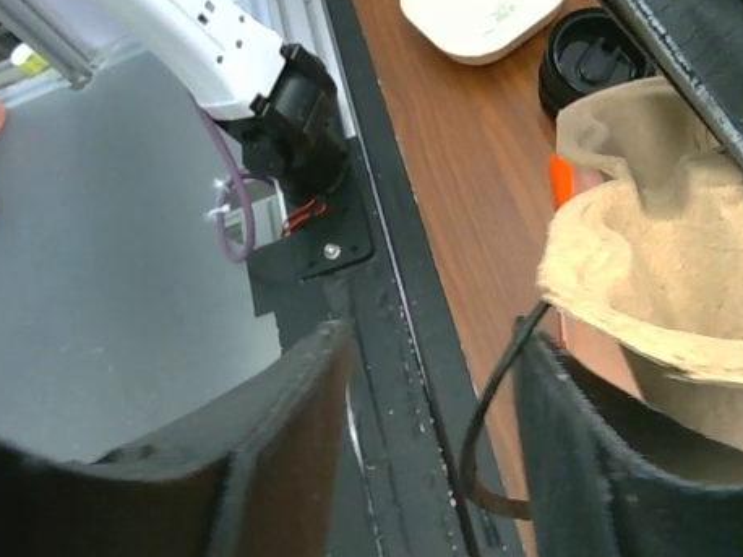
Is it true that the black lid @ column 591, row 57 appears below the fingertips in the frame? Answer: no
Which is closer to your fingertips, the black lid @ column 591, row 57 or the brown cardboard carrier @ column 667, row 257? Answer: the brown cardboard carrier
